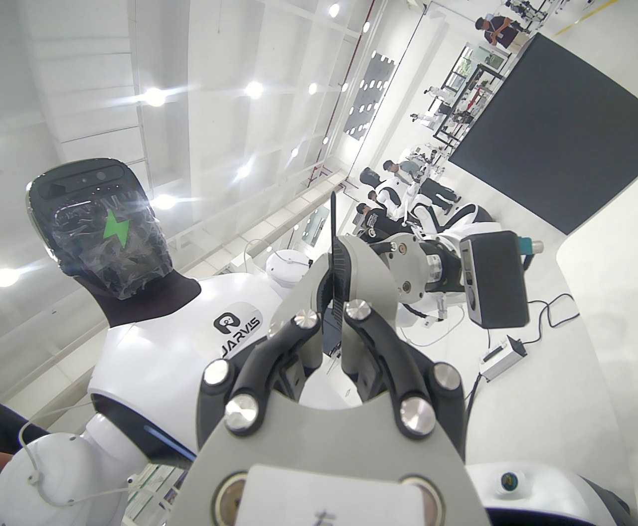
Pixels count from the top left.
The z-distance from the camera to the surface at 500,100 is 1.25 m.
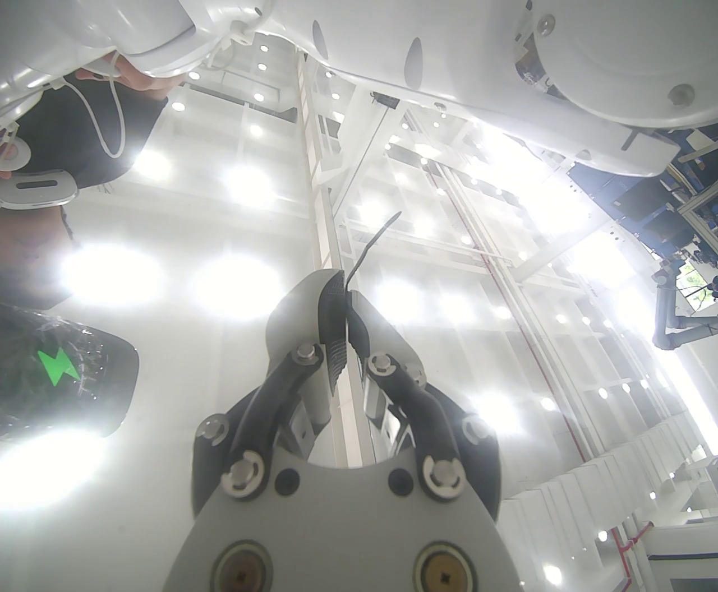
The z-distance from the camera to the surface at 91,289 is 2.35 m.
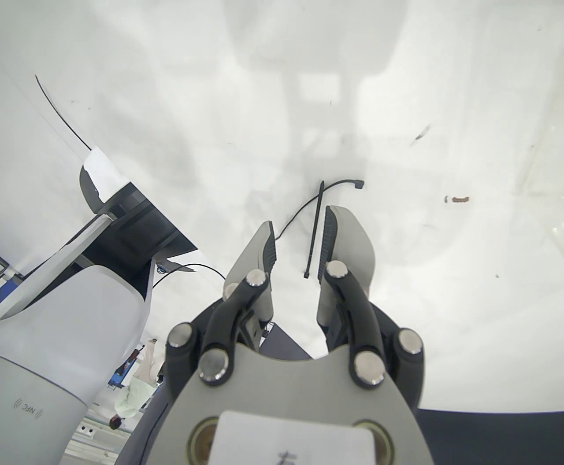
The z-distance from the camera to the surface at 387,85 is 0.09 m.
